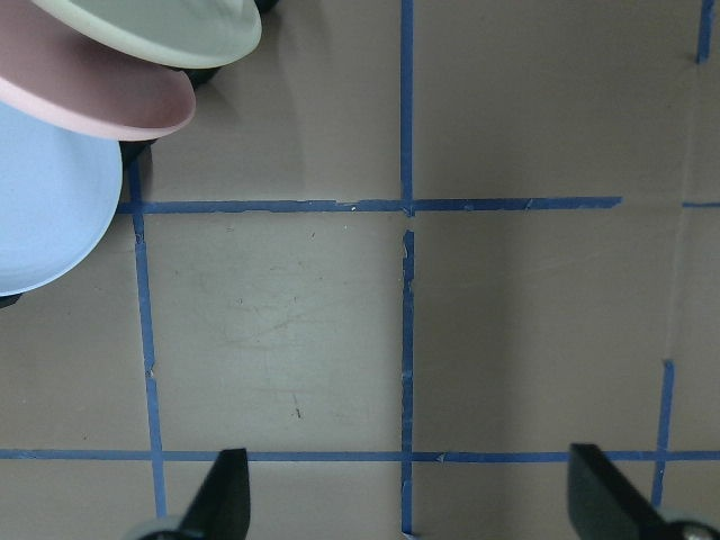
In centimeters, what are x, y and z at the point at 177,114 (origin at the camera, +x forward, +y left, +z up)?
(37.3, 13.3, 11.3)

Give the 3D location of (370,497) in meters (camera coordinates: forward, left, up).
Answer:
(0.511, -0.007, -0.221)

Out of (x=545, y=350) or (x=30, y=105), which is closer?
(x=30, y=105)

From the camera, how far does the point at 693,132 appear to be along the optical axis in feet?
1.45

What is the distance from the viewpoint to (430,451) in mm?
501

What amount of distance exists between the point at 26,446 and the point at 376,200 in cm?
41.6

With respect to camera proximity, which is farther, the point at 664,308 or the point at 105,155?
the point at 664,308

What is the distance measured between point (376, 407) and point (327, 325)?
0.09 m

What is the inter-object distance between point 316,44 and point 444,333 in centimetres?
27.6

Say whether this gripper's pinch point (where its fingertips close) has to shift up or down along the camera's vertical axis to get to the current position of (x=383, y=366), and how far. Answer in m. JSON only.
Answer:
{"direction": "down", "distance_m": 0.030}

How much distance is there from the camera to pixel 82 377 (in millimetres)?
495

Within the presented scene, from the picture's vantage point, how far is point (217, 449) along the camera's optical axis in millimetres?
505

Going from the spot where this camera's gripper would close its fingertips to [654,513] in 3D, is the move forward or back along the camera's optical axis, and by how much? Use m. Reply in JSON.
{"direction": "back", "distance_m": 0.048}

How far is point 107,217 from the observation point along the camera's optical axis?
16.53 inches

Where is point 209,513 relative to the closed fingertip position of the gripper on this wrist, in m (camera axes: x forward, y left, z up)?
(-0.047, 0.046, 0.005)

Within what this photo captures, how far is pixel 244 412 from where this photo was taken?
0.50 m

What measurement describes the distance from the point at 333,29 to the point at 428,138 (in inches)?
4.72

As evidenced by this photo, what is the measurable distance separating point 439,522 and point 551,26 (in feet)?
1.52

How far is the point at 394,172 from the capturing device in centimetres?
45.5

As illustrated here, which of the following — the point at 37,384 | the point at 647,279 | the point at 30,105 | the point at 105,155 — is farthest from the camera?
the point at 37,384

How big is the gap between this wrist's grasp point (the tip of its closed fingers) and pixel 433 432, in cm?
35.5

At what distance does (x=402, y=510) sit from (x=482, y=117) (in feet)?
1.24

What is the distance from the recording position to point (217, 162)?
1.500 ft

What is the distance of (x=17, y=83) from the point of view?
0.28 meters

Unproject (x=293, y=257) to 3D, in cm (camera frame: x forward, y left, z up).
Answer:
(47.1, 6.3, 1.4)

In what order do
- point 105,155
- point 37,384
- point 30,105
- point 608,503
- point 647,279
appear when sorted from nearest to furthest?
point 608,503 → point 30,105 → point 105,155 → point 647,279 → point 37,384

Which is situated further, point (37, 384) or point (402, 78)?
point (37, 384)
